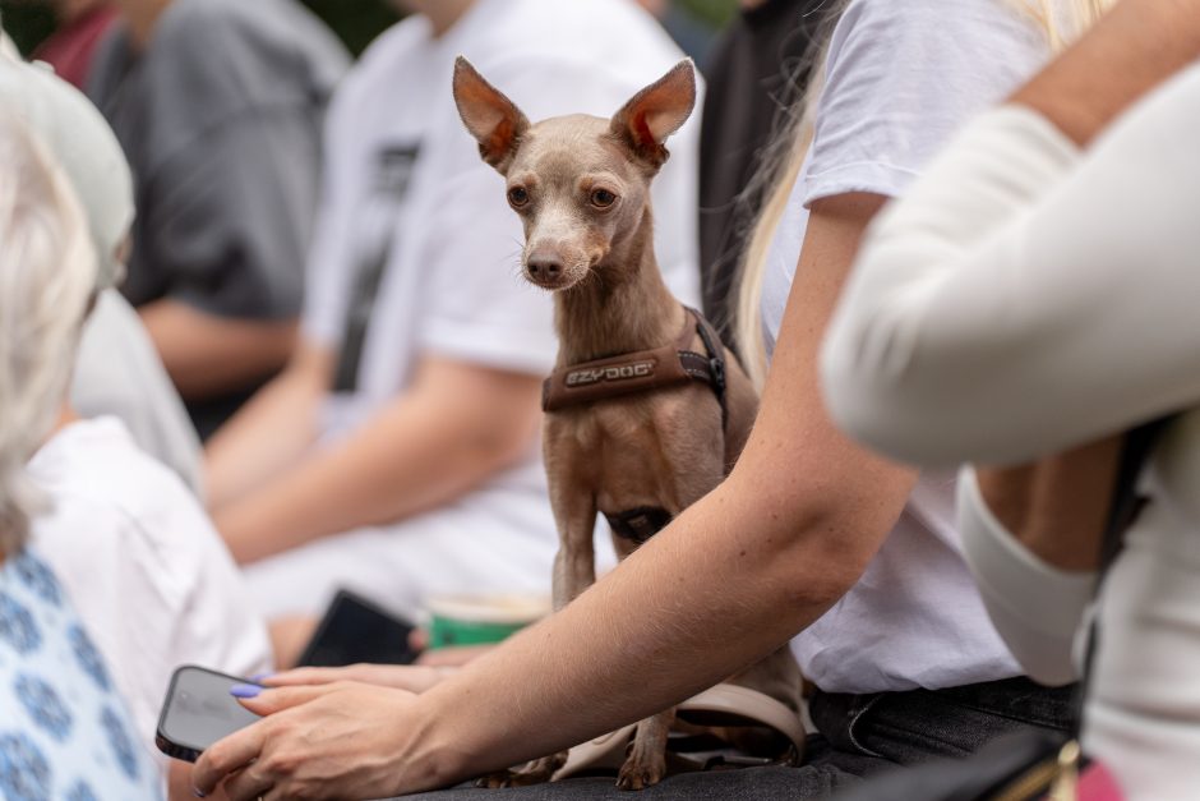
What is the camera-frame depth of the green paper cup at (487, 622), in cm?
306.8
